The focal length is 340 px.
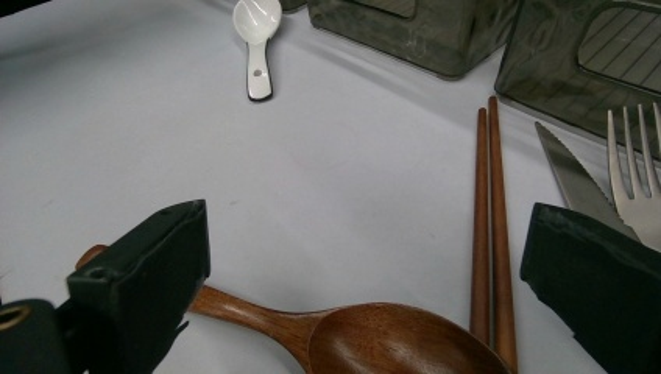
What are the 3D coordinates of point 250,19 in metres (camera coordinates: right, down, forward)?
(-0.069, -0.145, 0.291)

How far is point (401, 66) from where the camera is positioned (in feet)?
0.78

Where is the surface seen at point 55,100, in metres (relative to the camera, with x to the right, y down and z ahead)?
(-0.222, -0.070, 0.271)

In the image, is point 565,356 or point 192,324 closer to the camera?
point 565,356

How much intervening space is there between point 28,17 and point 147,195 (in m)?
0.40

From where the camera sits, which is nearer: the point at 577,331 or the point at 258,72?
the point at 577,331

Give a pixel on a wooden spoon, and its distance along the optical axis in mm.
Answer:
(367, 337), 119 mm

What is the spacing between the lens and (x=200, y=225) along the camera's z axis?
0.08 meters

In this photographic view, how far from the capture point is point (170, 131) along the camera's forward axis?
0.22 metres

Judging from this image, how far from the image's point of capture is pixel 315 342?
116 mm

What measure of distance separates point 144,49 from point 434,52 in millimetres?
260

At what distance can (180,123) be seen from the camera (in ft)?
0.75

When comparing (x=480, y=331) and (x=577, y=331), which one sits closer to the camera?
(x=577, y=331)

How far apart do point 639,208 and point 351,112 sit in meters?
0.15

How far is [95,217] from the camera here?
0.600 feet

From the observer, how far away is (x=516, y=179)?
0.16m

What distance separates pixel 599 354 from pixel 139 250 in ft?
0.30

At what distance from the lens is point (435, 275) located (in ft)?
0.45
